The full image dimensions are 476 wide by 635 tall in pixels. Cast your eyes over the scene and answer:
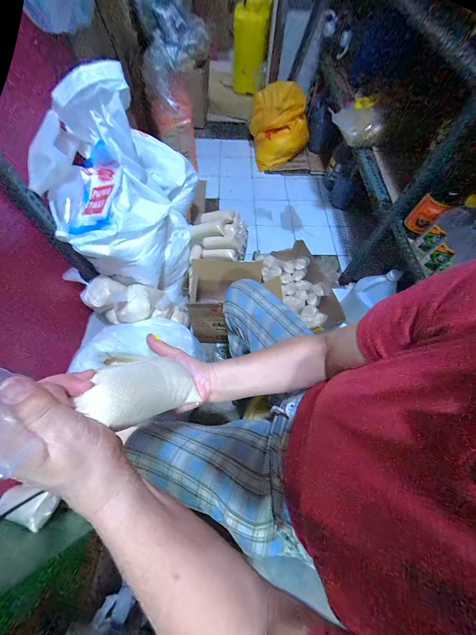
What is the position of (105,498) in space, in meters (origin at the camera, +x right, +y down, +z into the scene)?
(-0.102, 0.140, 0.175)

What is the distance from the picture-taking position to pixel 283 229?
50.01 inches

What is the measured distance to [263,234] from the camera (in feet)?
4.176

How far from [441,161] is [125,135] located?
2.733 feet

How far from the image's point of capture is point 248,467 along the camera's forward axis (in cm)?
40.8

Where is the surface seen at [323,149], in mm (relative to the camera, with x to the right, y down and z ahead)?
(516, -1009, 1419)

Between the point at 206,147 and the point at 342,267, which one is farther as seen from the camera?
the point at 206,147

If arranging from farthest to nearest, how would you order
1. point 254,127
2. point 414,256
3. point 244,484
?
point 254,127 → point 414,256 → point 244,484

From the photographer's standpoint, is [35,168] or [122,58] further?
[122,58]

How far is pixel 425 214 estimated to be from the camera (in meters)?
0.650

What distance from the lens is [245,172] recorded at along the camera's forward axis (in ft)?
4.600

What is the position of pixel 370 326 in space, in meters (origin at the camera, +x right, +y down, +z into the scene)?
(0.163, 0.011, 0.285)

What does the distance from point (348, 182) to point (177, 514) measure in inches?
60.98

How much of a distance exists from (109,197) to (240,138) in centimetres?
132.7

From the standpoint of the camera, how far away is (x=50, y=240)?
0.668m

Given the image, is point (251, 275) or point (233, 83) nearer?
point (251, 275)

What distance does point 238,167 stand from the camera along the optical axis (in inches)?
55.06

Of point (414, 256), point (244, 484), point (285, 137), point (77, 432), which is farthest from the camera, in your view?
point (285, 137)

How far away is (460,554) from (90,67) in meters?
1.010

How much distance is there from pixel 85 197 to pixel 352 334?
31.17 inches

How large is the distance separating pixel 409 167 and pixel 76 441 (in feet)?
3.234

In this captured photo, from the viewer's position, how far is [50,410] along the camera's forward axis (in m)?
0.161

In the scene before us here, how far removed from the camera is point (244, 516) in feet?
1.196
